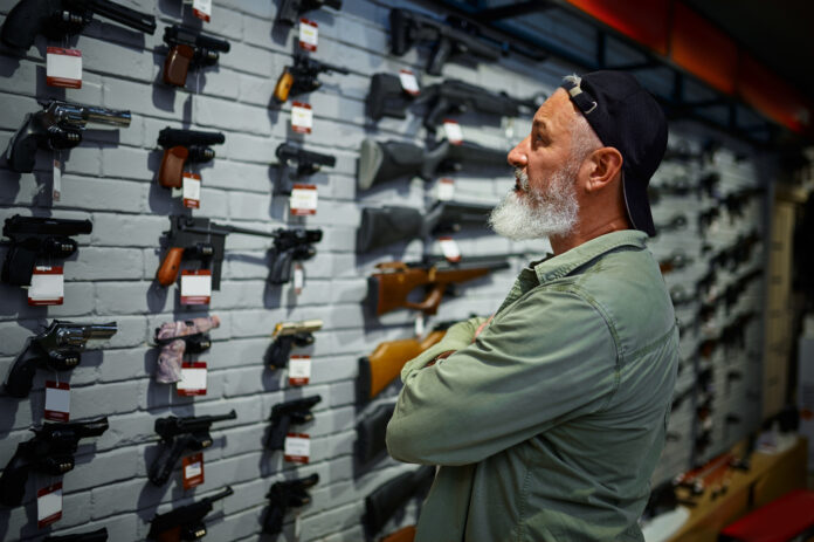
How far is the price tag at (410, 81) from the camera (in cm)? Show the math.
Endpoints: (405, 69), (414, 97)
Actual size: about 13.9 cm
Size in the image = sqrt((414 - 405)^2 + (97 - 69)^2) = 29 px
Focal length: about 560 px
Depth = focal length * actual size / size in the image = 560 * 13.9 / 29 = 268.4 cm
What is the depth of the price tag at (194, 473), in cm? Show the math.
Endpoints: (192, 453), (193, 487)
Actual size: about 12.3 cm
Size in the image = sqrt((193 - 192)^2 + (487 - 453)^2) = 34 px
Depth = focal length * actual size / size in the image = 560 * 12.3 / 34 = 202.6 cm
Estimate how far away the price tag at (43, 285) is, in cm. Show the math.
Endpoints: (45, 265), (45, 306)
Actual size: about 12.1 cm
Size in the image = 306 - 265 = 41 px
Depth = focal length * actual size / size in the image = 560 * 12.1 / 41 = 165.3 cm
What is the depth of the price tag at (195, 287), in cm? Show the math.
Endpoints: (196, 269), (196, 305)
Actual size: about 12.9 cm
Size in the image = 305 - 269 = 36 px
Depth = focal length * actual size / size in the image = 560 * 12.9 / 36 = 200.7 cm
